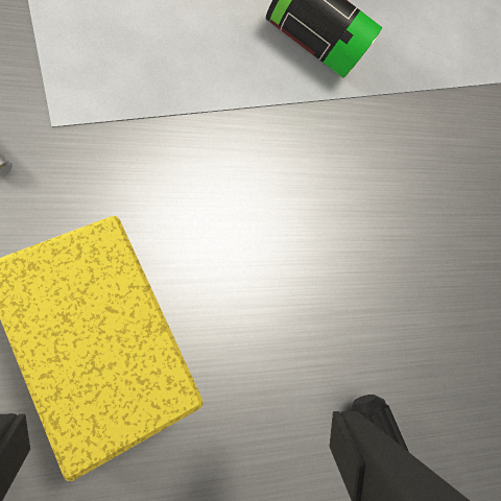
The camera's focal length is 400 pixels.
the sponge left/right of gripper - Left
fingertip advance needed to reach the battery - 15.5 centimeters
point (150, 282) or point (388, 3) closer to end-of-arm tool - Point (150, 282)
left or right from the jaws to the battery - Right
